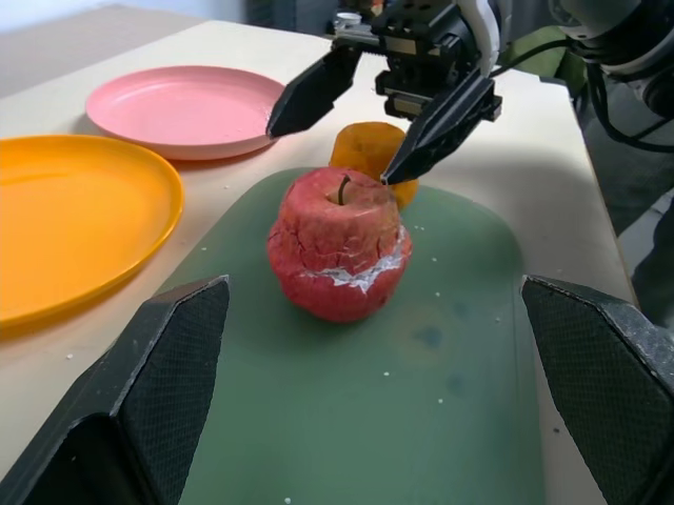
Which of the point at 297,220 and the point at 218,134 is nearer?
the point at 297,220

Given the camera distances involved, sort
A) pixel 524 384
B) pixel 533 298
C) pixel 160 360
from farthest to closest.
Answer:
pixel 524 384, pixel 533 298, pixel 160 360

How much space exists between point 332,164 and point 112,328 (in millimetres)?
169

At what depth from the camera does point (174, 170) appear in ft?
0.98

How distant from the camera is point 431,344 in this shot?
22.0 centimetres

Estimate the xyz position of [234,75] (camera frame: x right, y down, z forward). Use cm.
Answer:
(-11.5, -20.4, 46.1)

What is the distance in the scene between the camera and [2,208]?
276mm

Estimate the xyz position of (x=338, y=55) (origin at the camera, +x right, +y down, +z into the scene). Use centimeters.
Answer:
(0.1, -11.4, 23.3)

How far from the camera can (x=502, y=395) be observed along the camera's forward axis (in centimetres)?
20.0

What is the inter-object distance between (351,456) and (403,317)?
0.276 feet

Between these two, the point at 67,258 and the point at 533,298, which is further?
the point at 67,258

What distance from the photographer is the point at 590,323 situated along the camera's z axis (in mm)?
73

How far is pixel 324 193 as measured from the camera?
0.668 feet

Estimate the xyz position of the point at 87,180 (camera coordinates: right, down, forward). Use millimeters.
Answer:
(-187, -57, 309)

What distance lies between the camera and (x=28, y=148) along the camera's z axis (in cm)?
31.1

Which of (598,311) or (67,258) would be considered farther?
(67,258)

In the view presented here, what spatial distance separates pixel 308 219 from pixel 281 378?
3.05 inches

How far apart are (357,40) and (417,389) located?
186mm

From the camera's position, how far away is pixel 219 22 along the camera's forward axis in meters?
0.71

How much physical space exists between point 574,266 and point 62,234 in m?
0.34

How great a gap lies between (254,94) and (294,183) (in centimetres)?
28.8

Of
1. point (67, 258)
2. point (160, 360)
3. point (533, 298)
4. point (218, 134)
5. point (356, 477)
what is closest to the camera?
point (160, 360)

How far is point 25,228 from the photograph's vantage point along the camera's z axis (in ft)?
0.87
